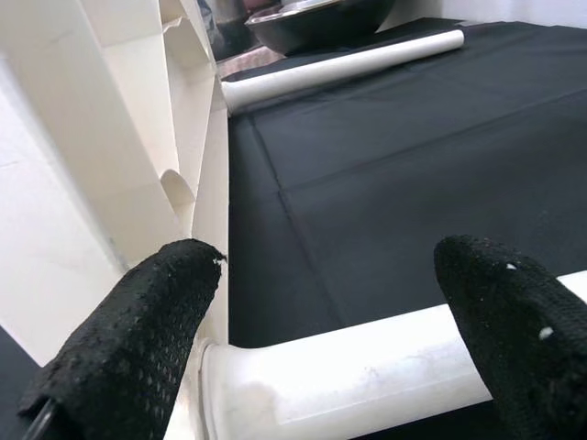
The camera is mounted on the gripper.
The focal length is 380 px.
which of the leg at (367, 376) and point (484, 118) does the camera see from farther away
Point (484, 118)

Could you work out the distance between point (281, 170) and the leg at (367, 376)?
About 28.0 cm

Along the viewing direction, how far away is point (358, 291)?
About 22.9 cm

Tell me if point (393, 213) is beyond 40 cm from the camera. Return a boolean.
False

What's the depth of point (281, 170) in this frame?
About 38.9 cm

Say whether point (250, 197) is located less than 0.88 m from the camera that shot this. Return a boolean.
True

